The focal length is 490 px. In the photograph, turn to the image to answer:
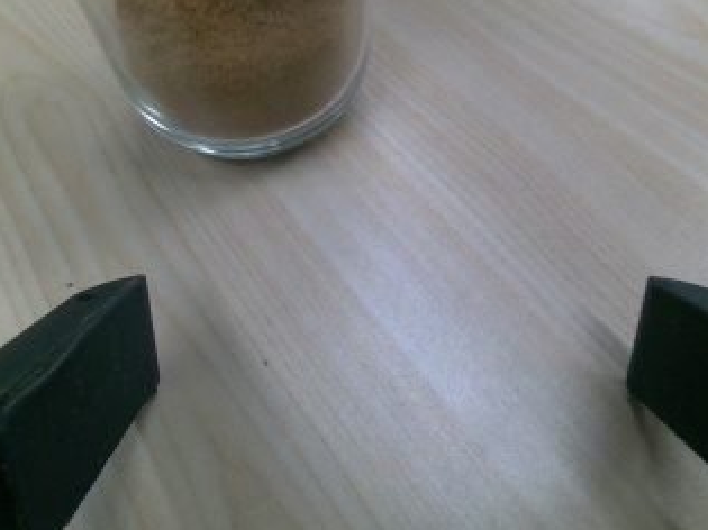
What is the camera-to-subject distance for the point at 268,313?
0.14 m

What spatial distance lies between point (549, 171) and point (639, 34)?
86mm

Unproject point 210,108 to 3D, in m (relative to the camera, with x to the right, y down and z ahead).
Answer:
(-0.041, -0.045, 0.139)

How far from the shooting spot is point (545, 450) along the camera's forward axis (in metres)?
0.12

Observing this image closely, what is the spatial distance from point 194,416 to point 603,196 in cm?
13.9

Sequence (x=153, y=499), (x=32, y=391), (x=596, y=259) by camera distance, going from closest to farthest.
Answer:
(x=32, y=391), (x=153, y=499), (x=596, y=259)

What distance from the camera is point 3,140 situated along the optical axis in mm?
161

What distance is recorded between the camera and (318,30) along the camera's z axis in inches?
5.09

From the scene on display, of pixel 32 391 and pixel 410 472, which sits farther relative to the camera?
pixel 410 472

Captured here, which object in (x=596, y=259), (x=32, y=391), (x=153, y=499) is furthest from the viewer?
(x=596, y=259)

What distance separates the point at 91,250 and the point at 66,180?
0.03 meters

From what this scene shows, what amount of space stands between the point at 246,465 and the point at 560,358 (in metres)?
0.09

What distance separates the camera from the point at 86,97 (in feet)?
0.56

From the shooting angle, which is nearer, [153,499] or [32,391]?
[32,391]

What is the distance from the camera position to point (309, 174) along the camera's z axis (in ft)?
0.52

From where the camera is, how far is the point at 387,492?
115mm

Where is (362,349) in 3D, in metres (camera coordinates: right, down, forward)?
(0.002, 0.023, 0.131)

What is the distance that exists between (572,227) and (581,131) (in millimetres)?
41

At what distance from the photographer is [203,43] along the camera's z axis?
12.1 centimetres

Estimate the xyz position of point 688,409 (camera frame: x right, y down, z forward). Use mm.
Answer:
(57, 25, 83)

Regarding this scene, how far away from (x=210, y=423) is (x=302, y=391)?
24 millimetres

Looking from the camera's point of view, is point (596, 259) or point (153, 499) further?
point (596, 259)

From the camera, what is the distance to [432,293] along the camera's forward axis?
13.9 cm
